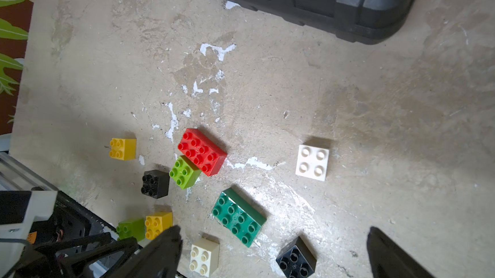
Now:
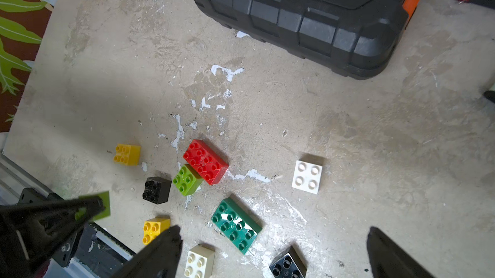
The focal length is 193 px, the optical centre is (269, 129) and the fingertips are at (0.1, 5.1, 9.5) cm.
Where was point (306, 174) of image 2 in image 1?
[311, 159]
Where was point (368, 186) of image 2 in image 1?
[384, 169]
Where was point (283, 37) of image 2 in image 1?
out of view
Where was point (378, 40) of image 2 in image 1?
out of view
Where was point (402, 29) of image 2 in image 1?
out of view
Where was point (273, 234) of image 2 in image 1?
[279, 224]
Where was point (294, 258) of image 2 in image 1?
[302, 250]
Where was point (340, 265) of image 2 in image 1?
[353, 256]
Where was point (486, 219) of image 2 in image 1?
out of view
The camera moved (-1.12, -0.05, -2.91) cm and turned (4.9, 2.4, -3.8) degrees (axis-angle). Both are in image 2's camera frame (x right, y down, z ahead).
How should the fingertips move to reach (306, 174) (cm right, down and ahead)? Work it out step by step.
Same point in image 1: (311, 159)
Lens distortion: small
Without the rotation = (311, 159) rotated by (-4.9, -2.4, 3.8) degrees = (301, 178)
Parallax in x = 301 - 306 = -5 px, too small to triangulate
Depth by eye ≈ 23.4 cm
Right of the camera ≈ 4.4 cm
Down from the camera ≈ 5.1 cm
Offset = (right, down, depth) - fingertips = (4.4, 5.1, 23.4) - (0.1, 5.1, 9.5) = (4.3, 0.0, 13.9) cm
Would closing now pinch that exact spot? no
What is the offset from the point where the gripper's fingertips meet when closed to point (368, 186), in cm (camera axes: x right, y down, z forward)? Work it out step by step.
Same point in image 1: (384, 169)
Lens distortion: small
Without the rotation = (384, 169) rotated by (-4.9, -2.4, 3.8) degrees = (372, 193)
Parallax in y = 193 - 186 = 7 px, too small to triangulate
Depth by eye ≈ 23.1 cm
Right of the camera ≈ 11.9 cm
Down from the camera ≈ 6.4 cm
Offset = (right, down, depth) - fingertips = (11.9, 6.4, 23.1) - (0.1, 5.1, 9.5) = (11.8, 1.3, 13.6) cm
Would closing now pinch that exact spot? no
